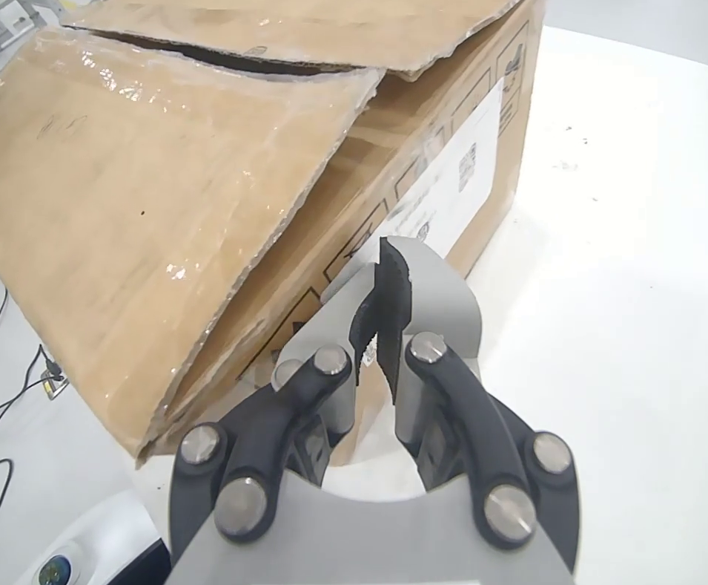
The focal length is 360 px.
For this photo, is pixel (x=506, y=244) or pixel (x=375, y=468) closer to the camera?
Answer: pixel (x=375, y=468)
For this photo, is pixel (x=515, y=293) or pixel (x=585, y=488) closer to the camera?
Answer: pixel (x=585, y=488)
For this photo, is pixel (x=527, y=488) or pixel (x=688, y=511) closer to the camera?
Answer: pixel (x=527, y=488)
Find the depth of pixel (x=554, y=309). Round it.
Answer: around 9 inches
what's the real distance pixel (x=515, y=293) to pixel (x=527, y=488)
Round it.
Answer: around 8 inches
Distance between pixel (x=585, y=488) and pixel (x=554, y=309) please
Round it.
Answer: around 4 inches
